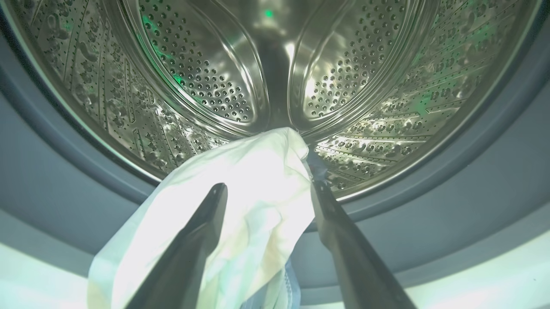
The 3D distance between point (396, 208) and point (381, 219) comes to 1.4 cm.
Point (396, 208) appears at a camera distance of 16.3 cm.
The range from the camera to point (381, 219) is 16.6 cm.
